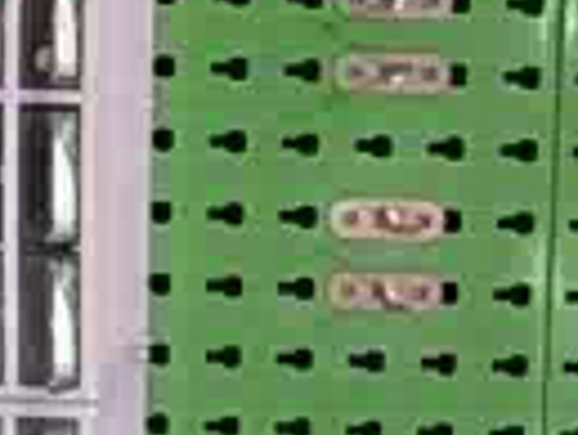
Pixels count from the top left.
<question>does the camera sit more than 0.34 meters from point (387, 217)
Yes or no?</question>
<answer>Yes</answer>
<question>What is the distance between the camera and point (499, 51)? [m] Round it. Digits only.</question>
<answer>0.72</answer>
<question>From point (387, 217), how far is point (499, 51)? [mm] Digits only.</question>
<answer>151</answer>
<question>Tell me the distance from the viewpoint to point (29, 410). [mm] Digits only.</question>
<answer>539</answer>
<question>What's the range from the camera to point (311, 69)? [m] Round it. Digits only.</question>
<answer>0.75</answer>
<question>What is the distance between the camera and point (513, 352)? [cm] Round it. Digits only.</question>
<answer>74</answer>
